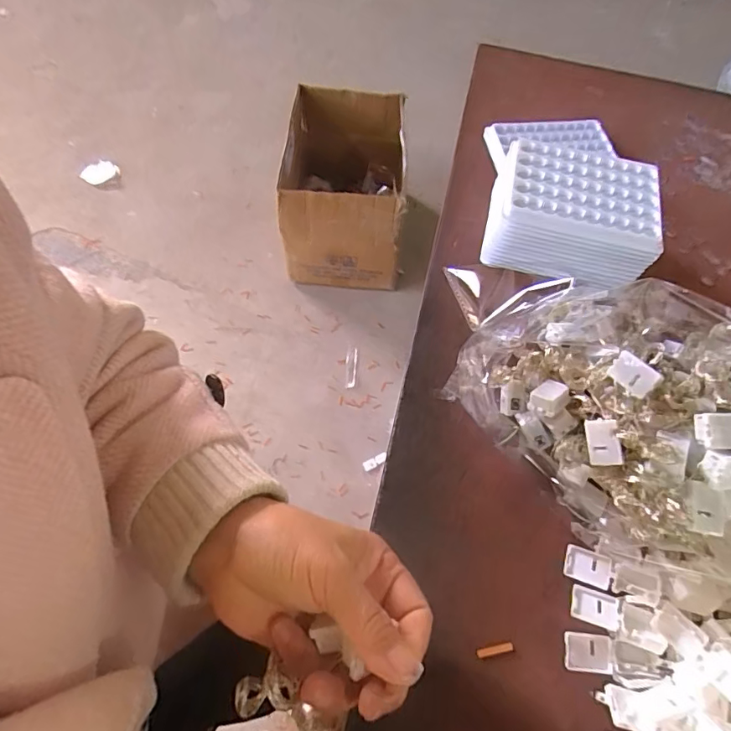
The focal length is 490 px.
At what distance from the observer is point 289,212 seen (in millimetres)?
1079

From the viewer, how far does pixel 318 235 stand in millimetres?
1111

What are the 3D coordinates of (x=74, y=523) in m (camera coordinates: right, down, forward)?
(-0.130, 0.070, 0.236)

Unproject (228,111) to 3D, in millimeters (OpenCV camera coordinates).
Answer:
(-432, -806, 1540)

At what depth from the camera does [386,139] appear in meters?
1.281

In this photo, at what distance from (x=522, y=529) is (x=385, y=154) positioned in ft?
3.953

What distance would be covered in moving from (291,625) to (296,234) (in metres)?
0.969

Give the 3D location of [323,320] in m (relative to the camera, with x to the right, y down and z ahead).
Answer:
(-0.104, -0.116, 1.239)

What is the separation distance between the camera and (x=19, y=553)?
8.30 inches

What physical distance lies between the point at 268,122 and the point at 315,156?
0.922 feet

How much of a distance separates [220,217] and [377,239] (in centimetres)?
54.9

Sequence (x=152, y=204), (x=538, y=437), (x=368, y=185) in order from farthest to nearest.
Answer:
(x=152, y=204) → (x=368, y=185) → (x=538, y=437)

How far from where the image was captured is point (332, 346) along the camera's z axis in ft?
4.013

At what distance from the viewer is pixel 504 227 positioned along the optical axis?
383mm

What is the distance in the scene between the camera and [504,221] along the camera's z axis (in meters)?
0.379

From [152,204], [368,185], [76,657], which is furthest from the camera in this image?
[152,204]

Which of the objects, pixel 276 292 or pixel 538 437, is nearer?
pixel 538 437

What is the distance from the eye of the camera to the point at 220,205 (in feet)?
4.635

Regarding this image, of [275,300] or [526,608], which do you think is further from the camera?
[275,300]

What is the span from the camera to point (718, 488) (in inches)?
10.14

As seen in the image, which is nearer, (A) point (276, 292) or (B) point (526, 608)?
(B) point (526, 608)

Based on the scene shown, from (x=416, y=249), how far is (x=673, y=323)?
3.482 feet

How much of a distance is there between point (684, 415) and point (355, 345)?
3.167 feet
